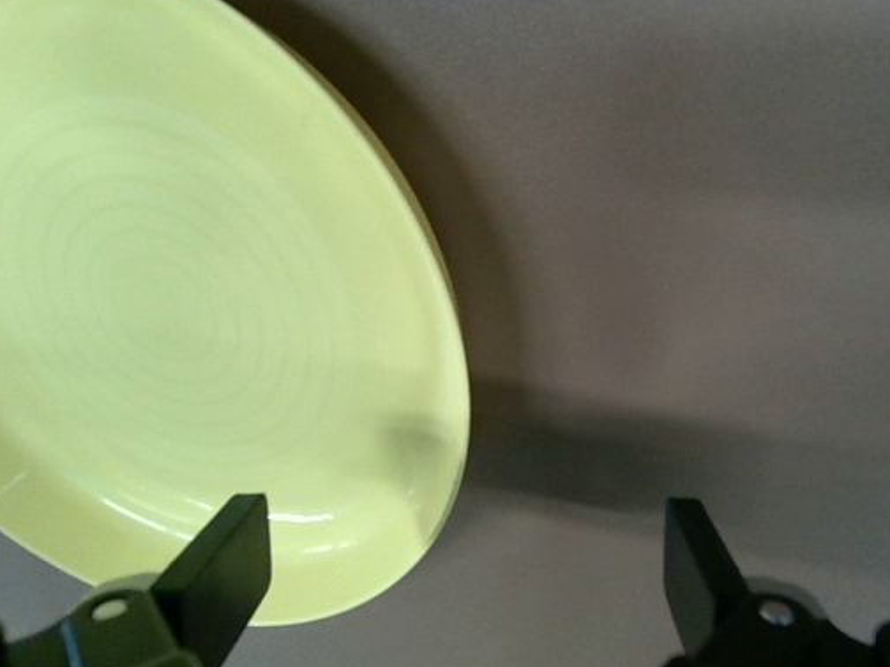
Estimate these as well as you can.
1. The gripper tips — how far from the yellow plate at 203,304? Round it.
Something like 9cm.
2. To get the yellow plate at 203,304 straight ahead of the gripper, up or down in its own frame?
Shift up.
